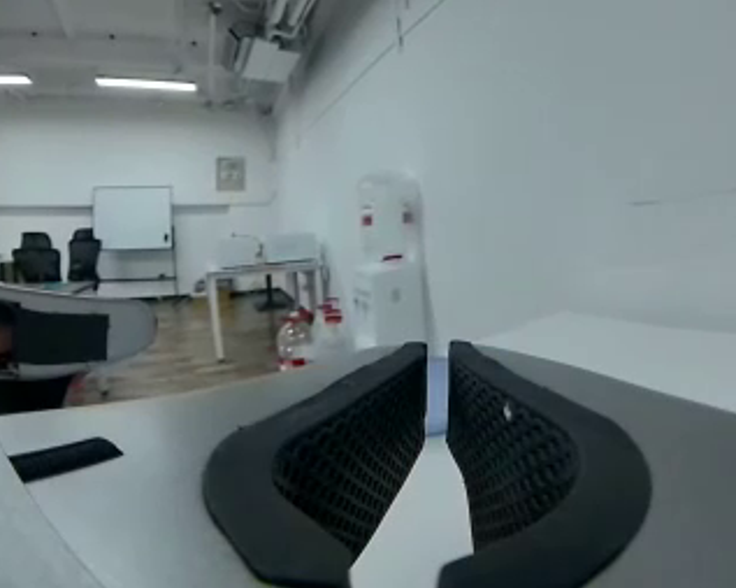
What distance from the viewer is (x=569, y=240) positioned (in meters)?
0.95

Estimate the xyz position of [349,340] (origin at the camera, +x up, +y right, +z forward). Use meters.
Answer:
(-0.284, -0.114, 2.242)

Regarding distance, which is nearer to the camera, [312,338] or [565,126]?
[565,126]

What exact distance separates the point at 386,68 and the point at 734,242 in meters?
1.95

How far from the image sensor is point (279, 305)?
4.82 meters

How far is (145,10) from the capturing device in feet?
8.90

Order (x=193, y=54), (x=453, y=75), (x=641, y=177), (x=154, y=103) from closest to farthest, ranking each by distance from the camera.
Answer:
(x=641, y=177) → (x=453, y=75) → (x=193, y=54) → (x=154, y=103)

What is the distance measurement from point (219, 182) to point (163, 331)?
2.58m

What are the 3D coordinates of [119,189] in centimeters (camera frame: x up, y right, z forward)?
(125.5, -367.3, 462.7)

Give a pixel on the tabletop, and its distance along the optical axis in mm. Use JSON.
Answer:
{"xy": [655, 349], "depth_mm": 596}

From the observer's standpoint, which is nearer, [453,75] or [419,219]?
[453,75]

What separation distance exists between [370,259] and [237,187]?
4368mm

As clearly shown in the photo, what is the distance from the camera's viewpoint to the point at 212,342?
3.46 meters

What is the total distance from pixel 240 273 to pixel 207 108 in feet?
12.04

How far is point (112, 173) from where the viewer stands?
463.1cm

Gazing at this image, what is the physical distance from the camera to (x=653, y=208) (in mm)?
688

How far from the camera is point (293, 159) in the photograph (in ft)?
13.67

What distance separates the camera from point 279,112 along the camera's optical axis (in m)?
4.84
